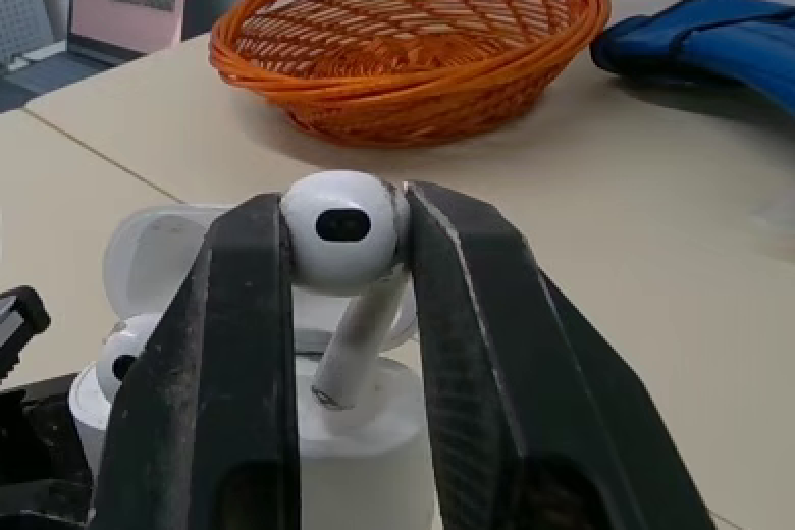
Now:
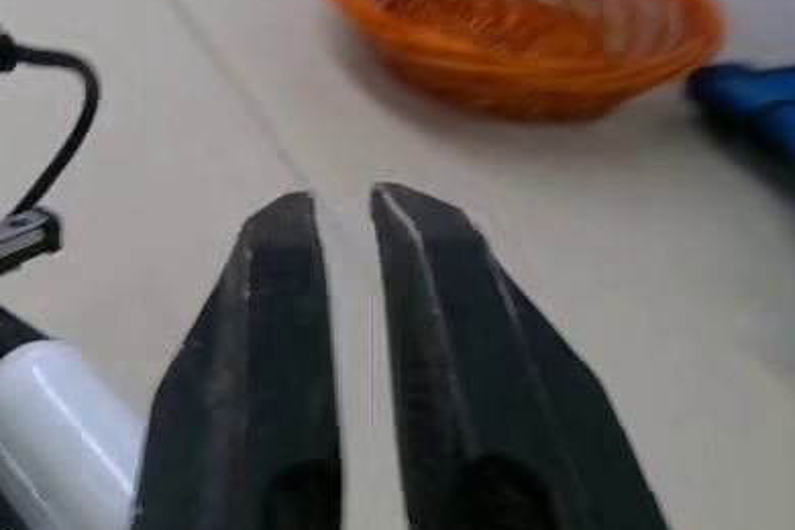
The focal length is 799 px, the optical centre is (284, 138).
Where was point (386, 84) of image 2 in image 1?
[322, 148]
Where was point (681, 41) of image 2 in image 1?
[573, 16]
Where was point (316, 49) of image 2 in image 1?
[242, 142]
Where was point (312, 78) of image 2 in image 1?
[249, 167]
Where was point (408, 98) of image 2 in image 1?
[348, 153]
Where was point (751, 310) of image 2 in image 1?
[751, 221]
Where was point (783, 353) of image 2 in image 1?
out of view
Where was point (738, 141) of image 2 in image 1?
[661, 86]
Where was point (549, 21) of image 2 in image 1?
[446, 44]
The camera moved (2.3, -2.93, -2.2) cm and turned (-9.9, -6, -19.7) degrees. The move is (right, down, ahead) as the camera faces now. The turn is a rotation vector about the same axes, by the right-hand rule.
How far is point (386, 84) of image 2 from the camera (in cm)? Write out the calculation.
Same point in image 1: (322, 148)
Lens distortion: small
Corrected for the turn = (322, 148) rotated by (9.9, 6, 19.7) degrees = (424, 38)
Disparity in y = 38 - 84 = -46 px
Pixels from centre = 38 - 138 = -100 px
Depth = (focal length * move down - pixels from centre * move ahead) / disparity = (799 * (-2.93) - (-100) * (-2.2)) / (-46) = (-2341.07 - 220) / (-46) = -2561.07 / (-46) = 55.7 cm
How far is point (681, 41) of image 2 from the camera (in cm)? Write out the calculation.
Same point in image 1: (573, 16)
Lens distortion: small
Corrected for the turn = (573, 16) rotated by (9.9, 6, 19.7) degrees = (733, -7)
Disparity in x = 733 - 681 = 52 px
Pixels from centre = 733 - 284 = 449 px
Depth = (focal length * move right - pixels from centre * move ahead) / disparity = (799 * 2.3 - 449 * (-2.2)) / 52 = (1837.7 - (-987.8)) / 52 = 2825.5 / 52 = 54.3 cm
